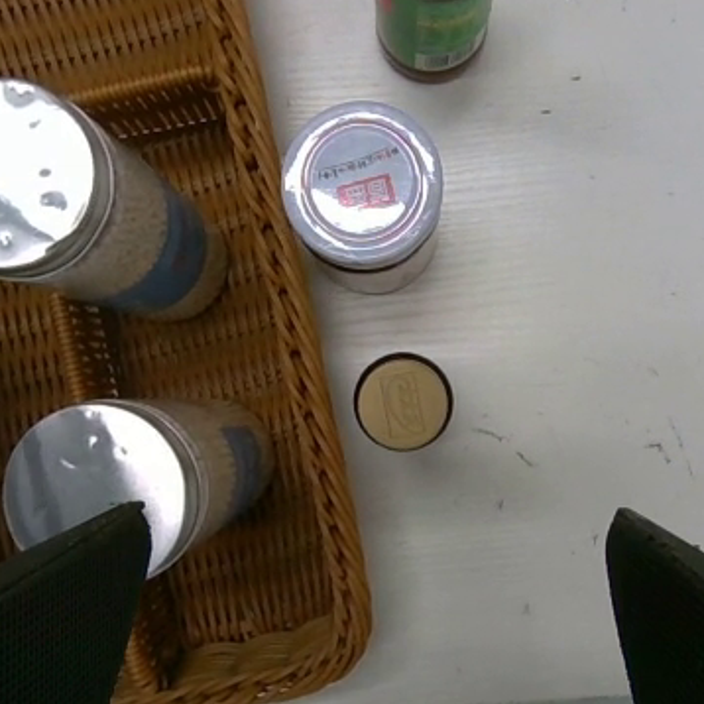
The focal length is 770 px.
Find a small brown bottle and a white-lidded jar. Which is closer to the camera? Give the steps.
Small brown bottle: pixel (435, 0), depth ≈ 29.8 cm
White-lidded jar: pixel (20, 183), depth ≈ 22.5 cm
Comparison: 22.5 < 29.8
Closer to the camera: white-lidded jar
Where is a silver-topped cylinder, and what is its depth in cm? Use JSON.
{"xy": [195, 459], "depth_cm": 23.9}
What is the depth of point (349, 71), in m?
0.375
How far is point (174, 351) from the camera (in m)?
0.382
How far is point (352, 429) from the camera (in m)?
0.387
